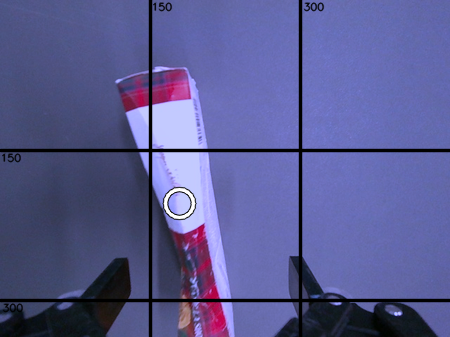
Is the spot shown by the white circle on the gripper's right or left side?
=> Left.
